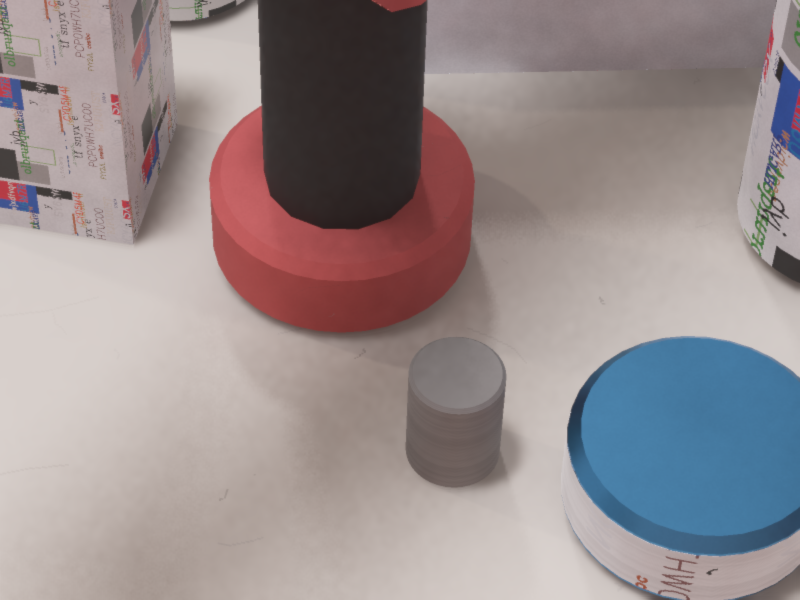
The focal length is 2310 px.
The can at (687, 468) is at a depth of 71.5 cm.
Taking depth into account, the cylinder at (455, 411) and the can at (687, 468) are 7.4 cm apart.
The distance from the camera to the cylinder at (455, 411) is 72.0 cm.
